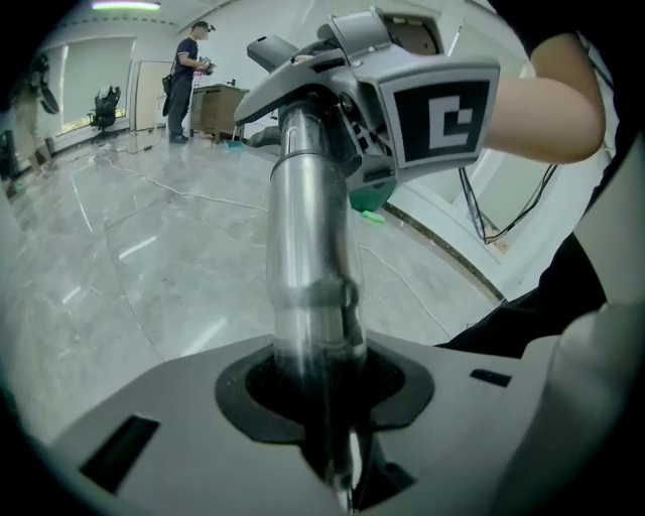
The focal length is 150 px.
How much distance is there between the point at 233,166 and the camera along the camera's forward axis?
1042 mm

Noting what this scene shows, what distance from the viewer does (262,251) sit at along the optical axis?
21.36 inches

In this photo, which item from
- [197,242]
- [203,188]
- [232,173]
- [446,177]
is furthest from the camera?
[446,177]

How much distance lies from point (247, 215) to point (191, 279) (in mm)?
397

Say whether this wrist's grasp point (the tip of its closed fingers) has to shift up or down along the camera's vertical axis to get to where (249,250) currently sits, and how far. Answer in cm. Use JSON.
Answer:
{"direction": "up", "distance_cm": 7.2}

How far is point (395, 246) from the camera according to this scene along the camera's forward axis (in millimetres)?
976

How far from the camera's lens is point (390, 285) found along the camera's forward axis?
66.1cm

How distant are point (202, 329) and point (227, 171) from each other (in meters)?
1.11

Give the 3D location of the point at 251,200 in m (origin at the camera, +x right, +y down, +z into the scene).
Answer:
(-0.388, -0.305, 0.767)

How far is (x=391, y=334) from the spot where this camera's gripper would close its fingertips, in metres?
0.49

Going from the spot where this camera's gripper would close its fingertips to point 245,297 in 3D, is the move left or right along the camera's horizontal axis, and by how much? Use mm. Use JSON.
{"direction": "left", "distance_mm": 225}

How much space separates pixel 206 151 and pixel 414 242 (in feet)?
7.24

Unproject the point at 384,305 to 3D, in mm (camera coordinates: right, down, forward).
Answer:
(245, 198, 561)

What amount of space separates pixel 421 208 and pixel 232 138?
8.061 feet

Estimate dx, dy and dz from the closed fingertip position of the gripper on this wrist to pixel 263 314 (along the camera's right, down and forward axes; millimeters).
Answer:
(-167, 108, 274)

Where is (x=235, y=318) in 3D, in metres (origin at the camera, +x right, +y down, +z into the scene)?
(-0.224, 0.164, 0.346)

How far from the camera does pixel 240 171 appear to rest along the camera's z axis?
1.01m

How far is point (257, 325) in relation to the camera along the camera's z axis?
35.9 cm

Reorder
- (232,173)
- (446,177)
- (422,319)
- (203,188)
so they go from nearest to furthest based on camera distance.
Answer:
(422,319)
(203,188)
(232,173)
(446,177)

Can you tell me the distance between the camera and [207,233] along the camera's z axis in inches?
19.63

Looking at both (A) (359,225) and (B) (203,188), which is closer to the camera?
(B) (203,188)

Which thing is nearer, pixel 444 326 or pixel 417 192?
pixel 444 326

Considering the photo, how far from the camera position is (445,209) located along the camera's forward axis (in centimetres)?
123.9

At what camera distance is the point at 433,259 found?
1.10 meters

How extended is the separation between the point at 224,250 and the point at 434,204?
171.7cm

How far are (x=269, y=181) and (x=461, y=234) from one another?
1.89 metres
